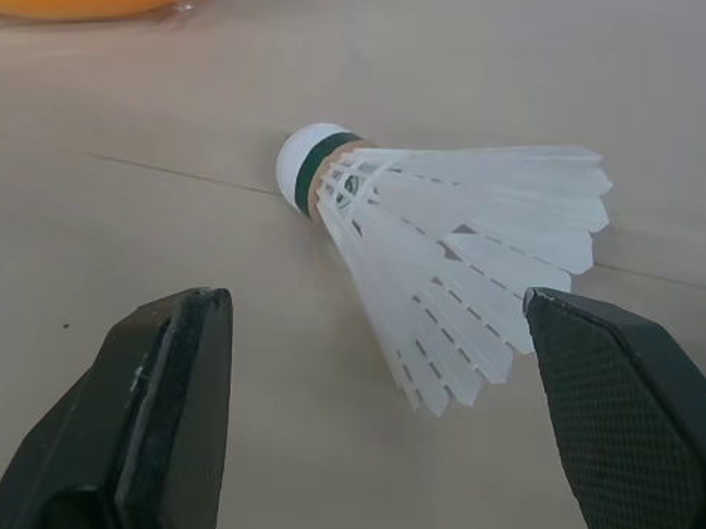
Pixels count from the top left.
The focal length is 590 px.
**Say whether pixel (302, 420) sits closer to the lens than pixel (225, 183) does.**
yes

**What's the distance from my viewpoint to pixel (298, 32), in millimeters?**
185 mm

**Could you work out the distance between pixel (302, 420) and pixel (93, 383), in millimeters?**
44 mm

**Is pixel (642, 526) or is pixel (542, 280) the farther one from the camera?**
pixel (542, 280)

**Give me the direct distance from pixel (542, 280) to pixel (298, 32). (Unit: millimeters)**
109 mm

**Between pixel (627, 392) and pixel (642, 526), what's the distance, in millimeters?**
15 mm

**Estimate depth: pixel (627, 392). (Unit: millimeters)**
72 mm

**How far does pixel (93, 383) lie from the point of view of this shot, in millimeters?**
65 mm

